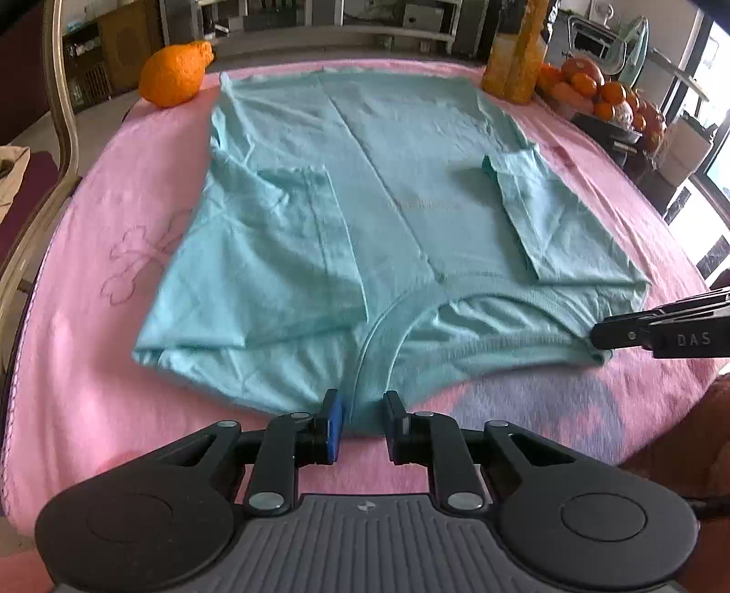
closer one (the big orange citrus fruit located at (x=175, y=74), the yellow bottle located at (x=518, y=59)): The big orange citrus fruit.
the pink blanket located at (x=91, y=365) depth estimate: 15.6 centimeters.
the light teal T-shirt located at (x=388, y=190)/pixel (x=348, y=392) closer to camera: Pixel (x=348, y=392).
depth at pixel (x=400, y=267): 20.5 centimeters.
pixel (x=208, y=179) observed depth: 23.3 centimeters.
lens-to-pixel (x=513, y=223) distance: 23.8 centimeters.
pixel (x=545, y=284) z-depth: 21.2 centimeters.
pixel (x=95, y=217) camera range: 22.2 centimeters.
